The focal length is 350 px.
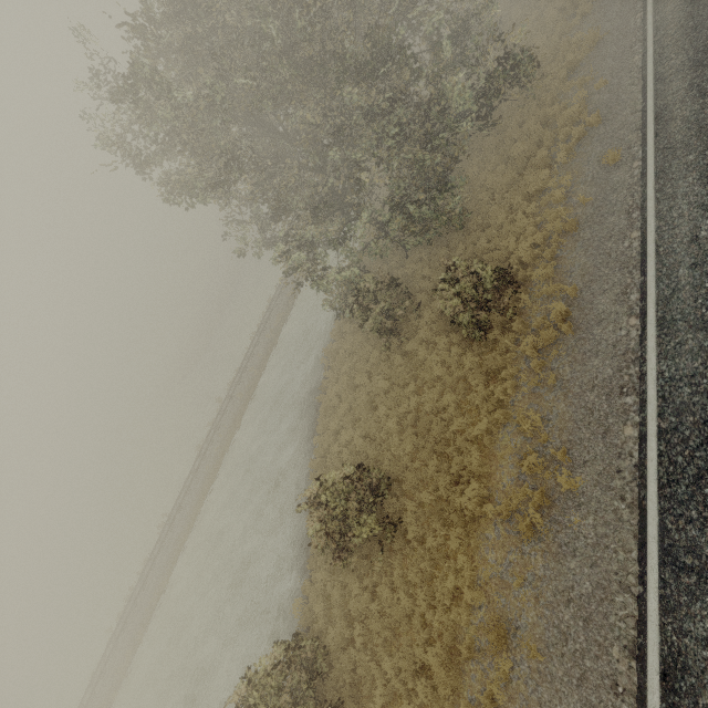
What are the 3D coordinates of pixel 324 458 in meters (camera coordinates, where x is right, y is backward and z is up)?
(-1.38, -16.69, -4.93)

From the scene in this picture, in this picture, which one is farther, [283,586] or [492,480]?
[283,586]

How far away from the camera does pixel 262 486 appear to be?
21797mm

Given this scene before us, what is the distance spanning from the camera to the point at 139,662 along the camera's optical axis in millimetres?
24016

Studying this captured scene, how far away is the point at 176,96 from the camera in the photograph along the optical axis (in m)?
11.8

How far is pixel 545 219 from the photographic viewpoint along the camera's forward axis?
1330 centimetres

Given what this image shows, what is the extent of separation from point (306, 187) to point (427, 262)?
7.00 m

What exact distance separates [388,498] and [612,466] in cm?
676

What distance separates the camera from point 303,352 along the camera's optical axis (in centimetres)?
2659

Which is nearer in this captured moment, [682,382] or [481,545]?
[682,382]

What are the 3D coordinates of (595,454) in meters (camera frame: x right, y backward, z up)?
(5.79, -8.48, -2.40)

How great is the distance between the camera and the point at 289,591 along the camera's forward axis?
1527 centimetres

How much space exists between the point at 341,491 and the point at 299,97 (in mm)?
14608

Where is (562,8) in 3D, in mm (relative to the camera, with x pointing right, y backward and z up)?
(11754, -19953, 19485)

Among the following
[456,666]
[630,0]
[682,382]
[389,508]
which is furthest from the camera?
[630,0]

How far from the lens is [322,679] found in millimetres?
11383

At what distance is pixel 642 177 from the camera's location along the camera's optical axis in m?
10.9

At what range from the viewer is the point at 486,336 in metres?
12.5

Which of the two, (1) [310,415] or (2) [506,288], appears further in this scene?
(1) [310,415]

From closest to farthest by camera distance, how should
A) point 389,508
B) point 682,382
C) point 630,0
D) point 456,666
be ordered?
point 682,382, point 456,666, point 389,508, point 630,0

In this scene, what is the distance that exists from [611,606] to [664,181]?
36.4 feet

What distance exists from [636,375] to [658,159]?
707 centimetres

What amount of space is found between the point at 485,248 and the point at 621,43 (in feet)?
33.0
